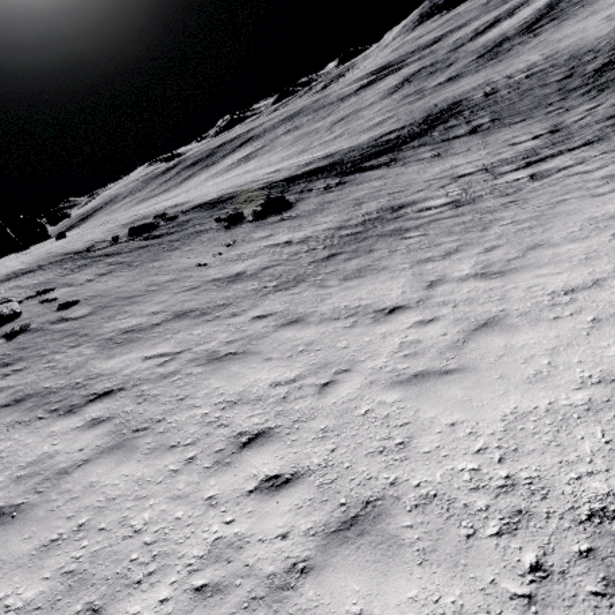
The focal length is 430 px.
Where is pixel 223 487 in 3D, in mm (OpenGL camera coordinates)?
(-971, -2061, -5150)

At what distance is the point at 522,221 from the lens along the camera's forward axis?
12248 millimetres

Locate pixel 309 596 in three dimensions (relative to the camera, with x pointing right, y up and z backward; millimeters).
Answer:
(18, -2262, -3559)

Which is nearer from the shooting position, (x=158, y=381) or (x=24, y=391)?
(x=158, y=381)

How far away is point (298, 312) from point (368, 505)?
6.22 metres

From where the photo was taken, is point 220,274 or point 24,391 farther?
point 220,274

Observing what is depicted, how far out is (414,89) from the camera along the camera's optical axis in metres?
51.9

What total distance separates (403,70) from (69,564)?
84654 mm

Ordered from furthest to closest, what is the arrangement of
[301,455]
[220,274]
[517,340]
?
[220,274] > [517,340] > [301,455]

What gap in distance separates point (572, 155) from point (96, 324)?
19.0 metres

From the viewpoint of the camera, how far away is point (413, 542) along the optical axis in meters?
3.73

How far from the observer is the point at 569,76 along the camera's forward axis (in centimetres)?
2811

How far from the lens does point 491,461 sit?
430 cm

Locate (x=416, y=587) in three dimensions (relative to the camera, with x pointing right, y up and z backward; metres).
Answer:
(0.82, -2.08, -3.37)

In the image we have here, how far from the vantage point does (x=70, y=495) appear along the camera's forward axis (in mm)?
5759

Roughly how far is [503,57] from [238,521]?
54358 mm

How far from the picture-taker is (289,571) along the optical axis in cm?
383

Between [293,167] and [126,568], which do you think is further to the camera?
[293,167]

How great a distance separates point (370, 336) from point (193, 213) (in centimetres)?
2336

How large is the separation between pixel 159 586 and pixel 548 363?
4998 mm

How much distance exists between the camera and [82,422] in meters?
7.62

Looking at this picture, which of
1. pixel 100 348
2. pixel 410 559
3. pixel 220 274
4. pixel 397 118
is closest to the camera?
pixel 410 559

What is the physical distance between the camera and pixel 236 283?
14.1 metres
